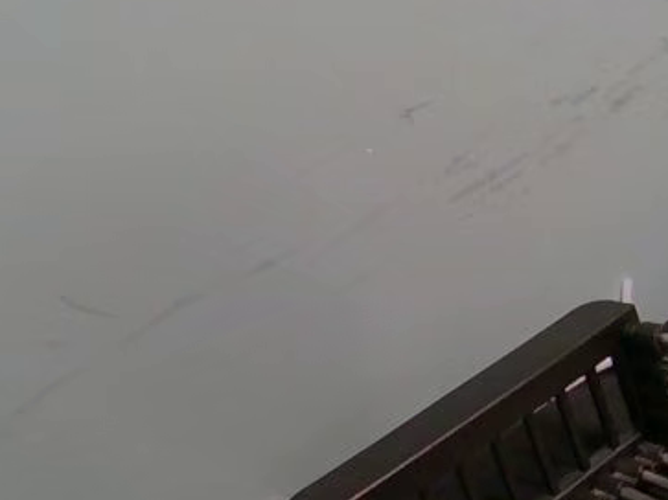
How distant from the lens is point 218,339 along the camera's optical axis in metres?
0.41

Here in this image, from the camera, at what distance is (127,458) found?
1.333 ft

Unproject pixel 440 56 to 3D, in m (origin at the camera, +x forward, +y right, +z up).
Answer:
(0.444, 0.064, 0.116)

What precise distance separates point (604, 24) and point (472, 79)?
11.2cm

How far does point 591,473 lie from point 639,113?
259 mm

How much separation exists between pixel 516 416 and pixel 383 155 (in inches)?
6.57

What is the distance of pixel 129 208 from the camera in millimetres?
383

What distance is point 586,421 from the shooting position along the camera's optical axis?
0.42m

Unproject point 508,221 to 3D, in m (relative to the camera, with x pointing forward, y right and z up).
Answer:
(0.487, 0.115, 0.019)

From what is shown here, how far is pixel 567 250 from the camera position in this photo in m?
0.51

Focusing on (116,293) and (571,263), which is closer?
(116,293)

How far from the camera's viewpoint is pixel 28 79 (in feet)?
1.16

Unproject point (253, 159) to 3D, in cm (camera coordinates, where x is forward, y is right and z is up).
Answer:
(40.4, -4.5, 5.0)

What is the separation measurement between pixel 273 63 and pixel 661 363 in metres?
0.27

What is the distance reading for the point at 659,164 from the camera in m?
0.54

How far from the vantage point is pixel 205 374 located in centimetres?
41.5

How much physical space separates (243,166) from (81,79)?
0.313 ft

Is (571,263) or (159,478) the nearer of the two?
(159,478)

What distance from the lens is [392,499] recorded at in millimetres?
367

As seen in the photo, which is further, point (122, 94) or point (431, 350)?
point (431, 350)
